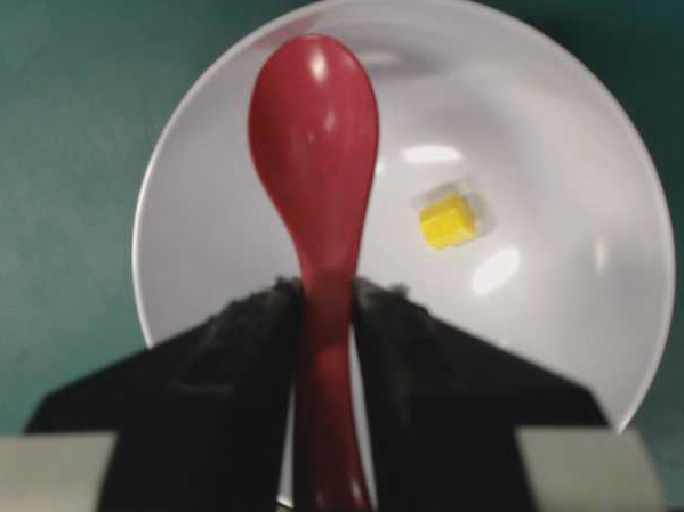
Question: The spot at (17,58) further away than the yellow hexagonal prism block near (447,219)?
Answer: Yes.

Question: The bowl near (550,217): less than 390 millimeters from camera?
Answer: Yes.

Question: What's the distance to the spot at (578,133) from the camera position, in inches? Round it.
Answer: Roughly 8 inches from the viewpoint.

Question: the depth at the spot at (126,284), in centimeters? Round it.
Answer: 30 centimeters.

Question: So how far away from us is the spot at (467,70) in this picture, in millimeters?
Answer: Roughly 225 millimeters from the viewpoint.

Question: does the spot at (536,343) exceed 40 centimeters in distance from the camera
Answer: No.

